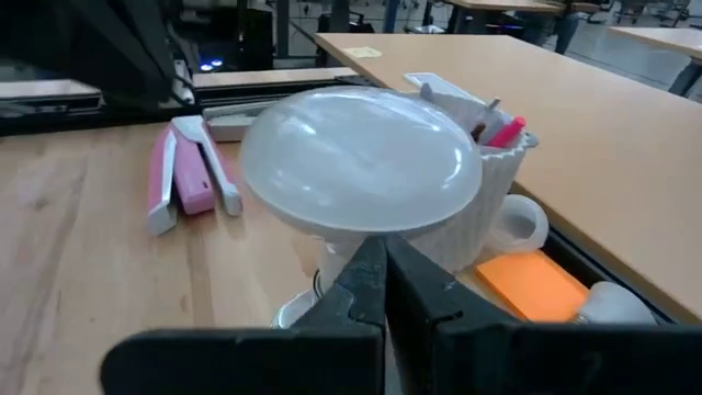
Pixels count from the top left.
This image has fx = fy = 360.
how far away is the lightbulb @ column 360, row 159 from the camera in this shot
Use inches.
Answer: 5.3
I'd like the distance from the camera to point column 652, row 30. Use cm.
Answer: 187.3
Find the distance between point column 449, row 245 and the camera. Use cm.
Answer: 27.7
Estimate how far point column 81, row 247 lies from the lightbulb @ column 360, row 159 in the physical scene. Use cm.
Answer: 28.5
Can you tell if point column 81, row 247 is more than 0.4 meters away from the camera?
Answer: No.
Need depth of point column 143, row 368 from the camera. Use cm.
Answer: 3.5
